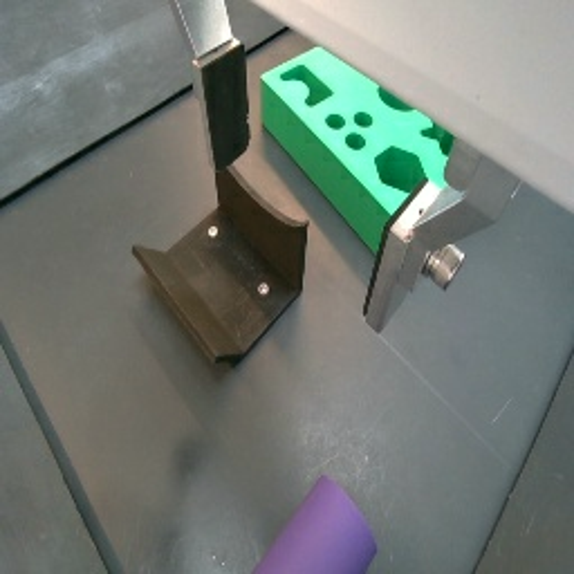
Estimate how far from the lens the fixture near (225, 281) is. Measure in centimetres. A rough figure will do.

~34 cm

Depth estimate for the green board near (359, 135), please. Measure in centimetres. A rough figure will do.

~37 cm

What's the depth to pixel (32, 245) in centimetres? A rough figure will do.

~36 cm

the depth at pixel (380, 400) in centimetres? A rough figure will do.

~30 cm

What's the z-distance of pixel (498, 545) from the camera in centimetres? A rough figure will do.

~24 cm

How far from the camera would you say pixel (48, 395) is in centimetres? A rough figure will do.

~29 cm

How far away does pixel (238, 429) sit from the point where this was shot in centimetres? A rough figure will do.

~28 cm

Which one's nearer, pixel (402, 350) or pixel (395, 552)?

Pixel (395, 552)

